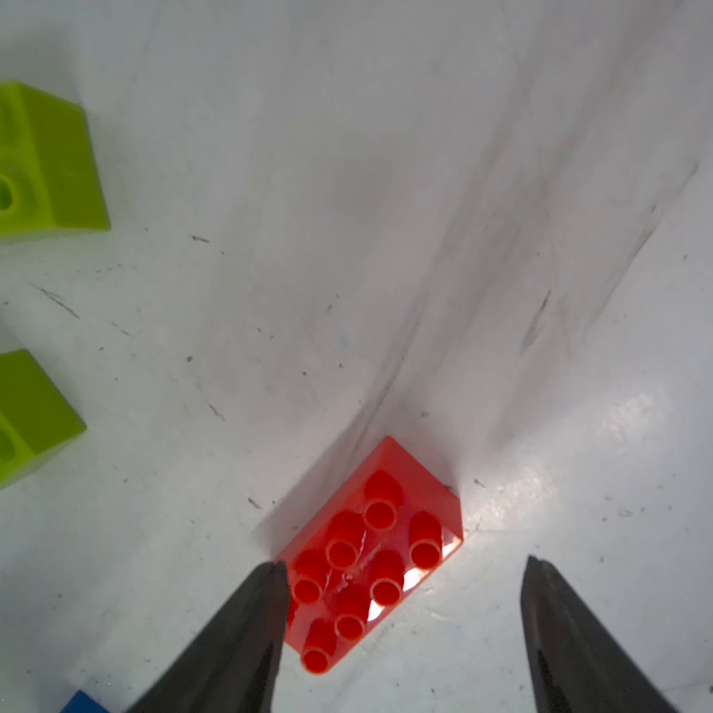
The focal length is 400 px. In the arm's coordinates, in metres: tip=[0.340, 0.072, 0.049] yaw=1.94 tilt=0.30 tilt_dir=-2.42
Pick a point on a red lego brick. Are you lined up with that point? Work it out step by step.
Red lego brick: at (371, 557)
Going straight down, the gripper lands at: (412, 539)
Gap right in the picture ≈ -0.013 m
Gap up in the picture ≈ -0.009 m
Picture right, in the arm's axes = (cos(yaw), sin(yaw)) = (cos(1.94), sin(1.94)) = (-0.361, 0.933)
Picture up, in the arm's axes = (-sin(yaw), cos(yaw)) = (-0.933, -0.361)
Move = gap right × picture right + gap up × picture up = -0.013 × (-0.361, 0.933) + (-0.009) × (-0.933, -0.361) = (0.013, -0.009) m
New position = tip + move = (0.340, 0.072) + (0.013, -0.009) = (0.353, 0.063) m
Length of the move = √(0.013² + (-0.009)²) = 0.016 m
Lined up (within 0.02 m)? 0.016 < 0.02, so yes
